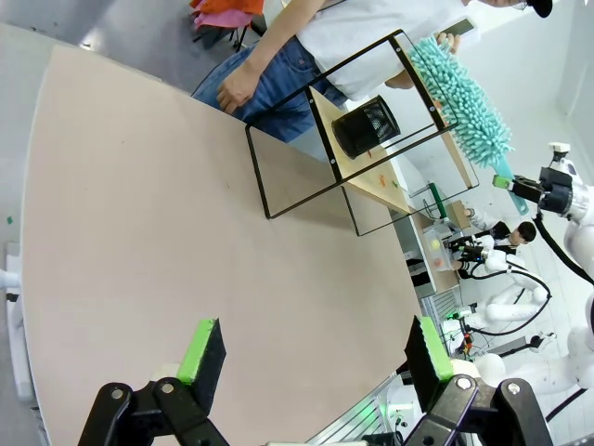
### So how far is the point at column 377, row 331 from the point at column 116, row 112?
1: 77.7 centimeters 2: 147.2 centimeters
1

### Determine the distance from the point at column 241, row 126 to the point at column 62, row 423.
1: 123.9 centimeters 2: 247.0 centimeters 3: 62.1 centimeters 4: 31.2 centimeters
3

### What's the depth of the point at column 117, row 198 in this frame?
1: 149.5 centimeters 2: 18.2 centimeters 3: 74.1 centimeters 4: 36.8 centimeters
4

